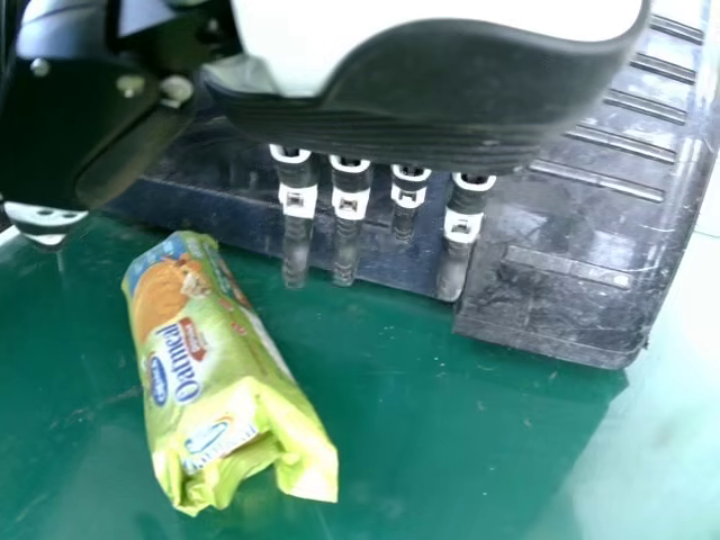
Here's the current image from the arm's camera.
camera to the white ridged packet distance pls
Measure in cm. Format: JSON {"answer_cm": null}
Is there a biscuit packet in view? Format: JSON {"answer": true}
Depth to pixel (674, 174), please. Measure in cm. Format: JSON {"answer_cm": 15.8}
In this image, is pixel (707, 128) over 11 centimeters away from the camera? Format: JSON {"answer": true}
